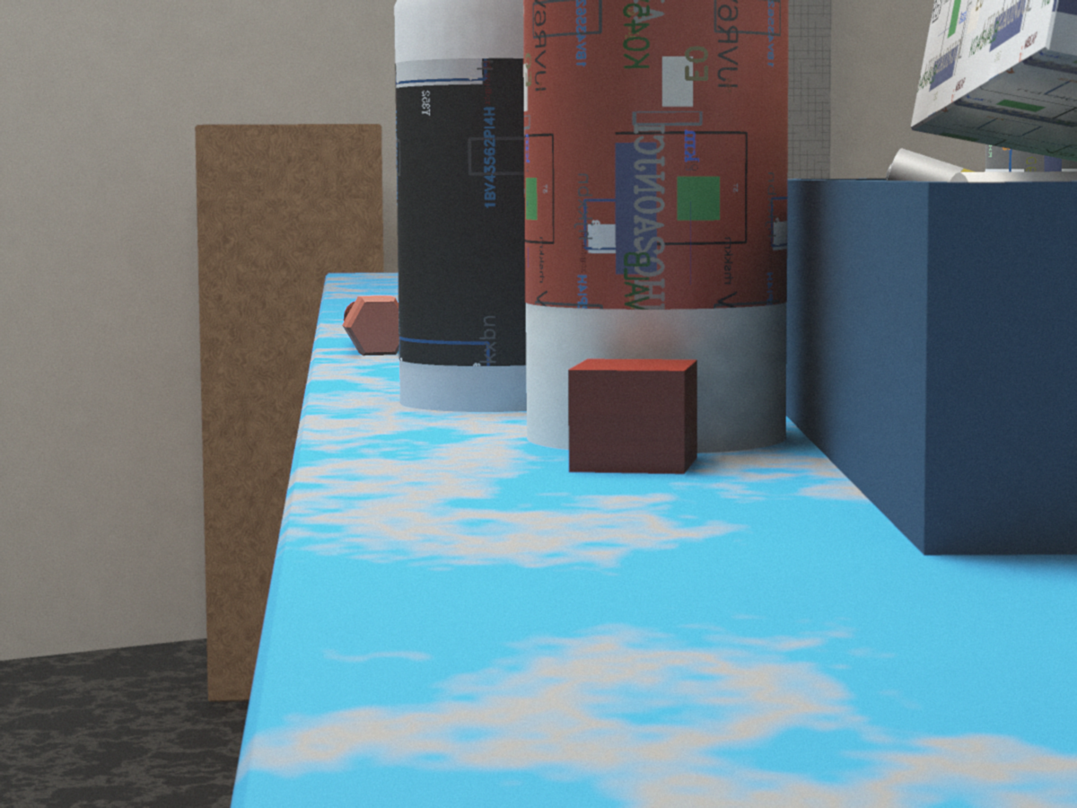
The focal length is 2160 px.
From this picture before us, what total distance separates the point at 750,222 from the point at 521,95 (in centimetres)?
12.7

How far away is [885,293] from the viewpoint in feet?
1.592

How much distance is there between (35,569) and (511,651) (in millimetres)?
3685

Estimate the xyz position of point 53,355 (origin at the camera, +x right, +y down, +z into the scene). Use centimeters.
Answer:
(-87.3, -8.8, 389.5)

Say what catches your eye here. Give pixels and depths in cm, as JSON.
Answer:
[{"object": "bolt", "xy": [373, 325], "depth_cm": 93.2}]

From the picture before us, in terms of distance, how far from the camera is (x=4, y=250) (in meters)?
3.838

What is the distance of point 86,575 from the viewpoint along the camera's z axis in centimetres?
396.0

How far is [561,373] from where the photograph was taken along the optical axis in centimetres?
60.9

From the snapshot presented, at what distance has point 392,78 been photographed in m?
4.150

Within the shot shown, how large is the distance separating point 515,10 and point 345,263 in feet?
9.326

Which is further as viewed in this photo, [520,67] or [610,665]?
[520,67]

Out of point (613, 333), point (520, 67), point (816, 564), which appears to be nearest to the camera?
point (816, 564)

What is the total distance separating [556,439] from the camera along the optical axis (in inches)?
24.10

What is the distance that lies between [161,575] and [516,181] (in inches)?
134.56

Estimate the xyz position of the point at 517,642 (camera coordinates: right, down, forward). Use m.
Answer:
(-0.003, 0.039, 0.359)

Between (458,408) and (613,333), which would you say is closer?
(613,333)

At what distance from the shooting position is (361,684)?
0.329 meters

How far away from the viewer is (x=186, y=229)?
3.988 m
